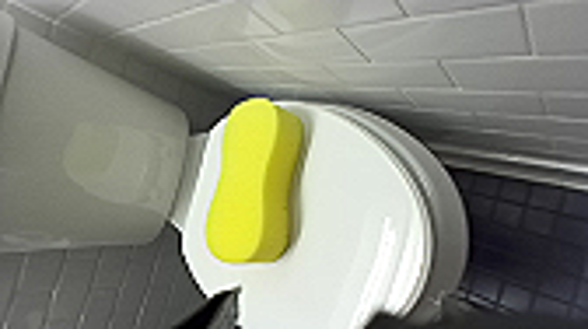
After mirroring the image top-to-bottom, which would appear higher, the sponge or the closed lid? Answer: the closed lid
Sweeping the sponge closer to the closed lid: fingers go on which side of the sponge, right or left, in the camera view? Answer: left
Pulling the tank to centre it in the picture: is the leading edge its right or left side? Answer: right
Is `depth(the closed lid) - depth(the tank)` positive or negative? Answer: negative
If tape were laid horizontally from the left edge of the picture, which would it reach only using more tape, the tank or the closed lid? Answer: the closed lid
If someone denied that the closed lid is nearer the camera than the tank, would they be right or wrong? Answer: wrong
